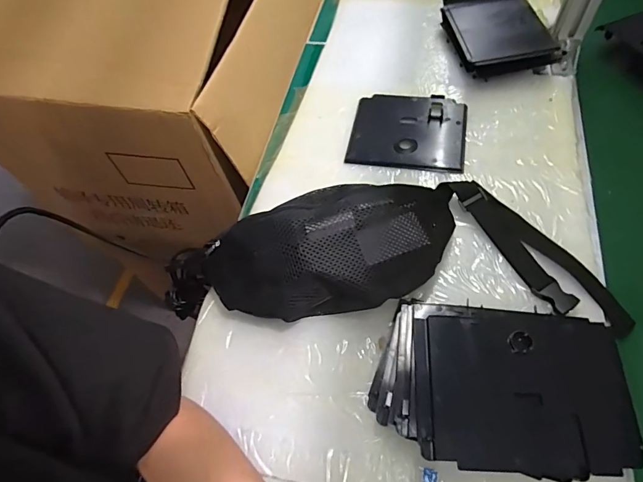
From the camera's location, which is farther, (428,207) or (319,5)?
(319,5)

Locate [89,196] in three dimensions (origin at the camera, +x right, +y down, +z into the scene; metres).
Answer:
(-0.363, -0.071, 0.674)

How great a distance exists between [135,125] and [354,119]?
0.927 ft

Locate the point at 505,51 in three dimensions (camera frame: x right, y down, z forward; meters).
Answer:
(0.274, -0.281, 0.578)

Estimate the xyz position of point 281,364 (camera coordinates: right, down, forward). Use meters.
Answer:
(-0.040, 0.127, 0.421)

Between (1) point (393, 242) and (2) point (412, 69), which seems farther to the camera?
(2) point (412, 69)

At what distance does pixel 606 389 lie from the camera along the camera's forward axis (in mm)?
328

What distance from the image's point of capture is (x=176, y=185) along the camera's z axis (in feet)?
1.966

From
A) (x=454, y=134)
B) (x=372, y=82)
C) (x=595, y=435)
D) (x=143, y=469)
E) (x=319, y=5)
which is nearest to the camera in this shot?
(x=595, y=435)

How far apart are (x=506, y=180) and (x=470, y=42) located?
24.9 centimetres

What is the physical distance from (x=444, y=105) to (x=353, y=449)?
1.484 feet

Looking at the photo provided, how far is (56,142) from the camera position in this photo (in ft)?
1.896

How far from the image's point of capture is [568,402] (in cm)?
32.5

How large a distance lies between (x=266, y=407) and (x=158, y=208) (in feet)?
1.286

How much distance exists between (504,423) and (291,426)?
19.3cm

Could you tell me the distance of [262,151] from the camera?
581mm

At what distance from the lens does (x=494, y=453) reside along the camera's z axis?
1.020 feet

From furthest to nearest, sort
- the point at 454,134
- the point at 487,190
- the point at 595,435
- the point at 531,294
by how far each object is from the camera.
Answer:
the point at 454,134, the point at 487,190, the point at 531,294, the point at 595,435

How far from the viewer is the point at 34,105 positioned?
0.525 m

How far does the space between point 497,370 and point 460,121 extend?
349 mm

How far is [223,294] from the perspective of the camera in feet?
1.431

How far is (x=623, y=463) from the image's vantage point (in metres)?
0.304

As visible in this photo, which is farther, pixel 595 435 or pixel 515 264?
pixel 515 264
